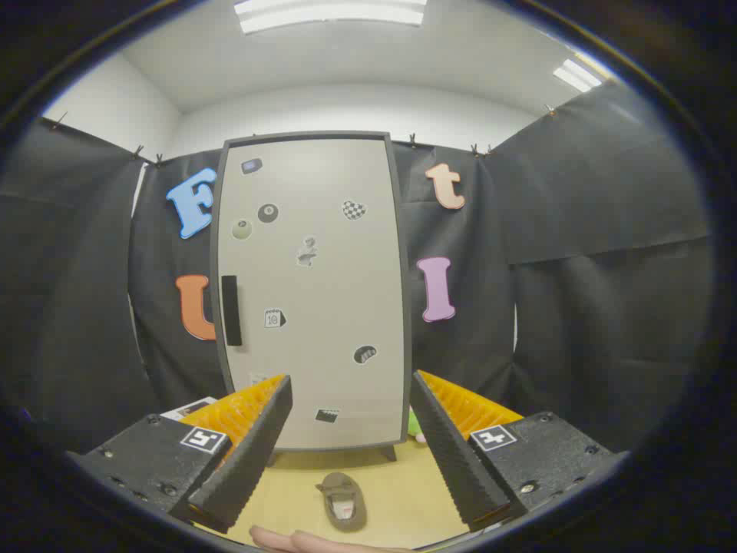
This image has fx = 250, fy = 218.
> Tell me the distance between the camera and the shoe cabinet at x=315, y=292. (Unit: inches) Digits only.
18.4
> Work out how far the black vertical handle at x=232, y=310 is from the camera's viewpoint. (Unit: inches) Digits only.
16.1
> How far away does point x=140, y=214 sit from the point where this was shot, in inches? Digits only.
31.5
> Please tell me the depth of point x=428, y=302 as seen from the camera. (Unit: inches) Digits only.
41.7
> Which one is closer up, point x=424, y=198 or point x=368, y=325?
point x=368, y=325
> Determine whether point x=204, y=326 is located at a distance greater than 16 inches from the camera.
yep
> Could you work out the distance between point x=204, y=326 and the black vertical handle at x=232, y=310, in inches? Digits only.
23.2
